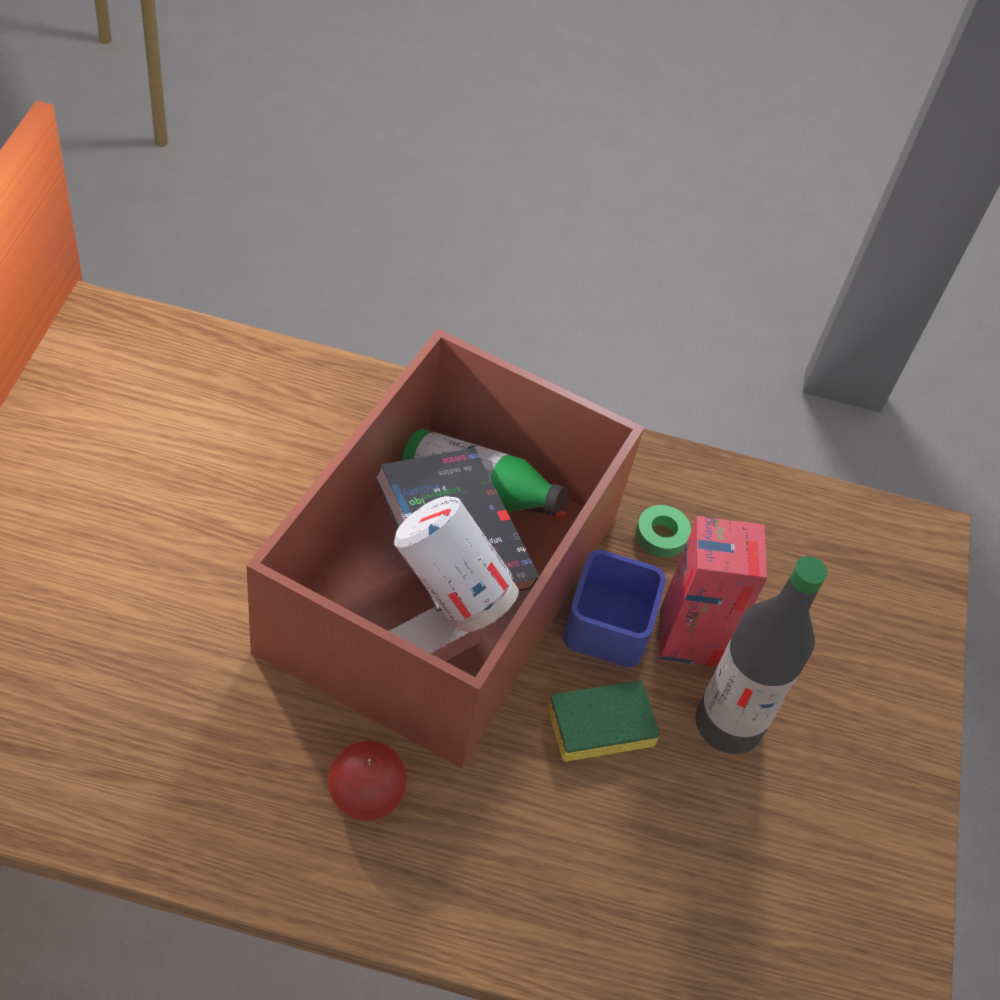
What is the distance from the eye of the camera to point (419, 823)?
141.2 centimetres

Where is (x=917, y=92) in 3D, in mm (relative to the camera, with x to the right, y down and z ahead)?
(1042, -1017, 3501)

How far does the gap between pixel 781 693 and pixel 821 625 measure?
235 millimetres

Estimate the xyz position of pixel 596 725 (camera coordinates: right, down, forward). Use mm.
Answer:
(101, 236, 1471)

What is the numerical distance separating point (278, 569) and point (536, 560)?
32.5cm

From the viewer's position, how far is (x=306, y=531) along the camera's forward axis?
1457mm

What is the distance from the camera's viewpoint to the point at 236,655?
1500 millimetres

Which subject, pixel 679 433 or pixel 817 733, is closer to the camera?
pixel 817 733

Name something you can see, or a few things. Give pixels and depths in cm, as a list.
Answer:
- sponge [603, 720]: 147.5 cm
- jar [457, 564]: 136.0 cm

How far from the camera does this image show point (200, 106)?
3151mm

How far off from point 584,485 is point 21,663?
651 mm

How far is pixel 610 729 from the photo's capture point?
1470mm

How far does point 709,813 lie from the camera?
145.6 cm

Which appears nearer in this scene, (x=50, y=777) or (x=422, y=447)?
(x=50, y=777)

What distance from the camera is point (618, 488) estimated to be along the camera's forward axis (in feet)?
5.15

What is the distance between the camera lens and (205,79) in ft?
10.53

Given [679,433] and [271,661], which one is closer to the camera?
[271,661]

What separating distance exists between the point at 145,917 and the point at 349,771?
2.863 feet
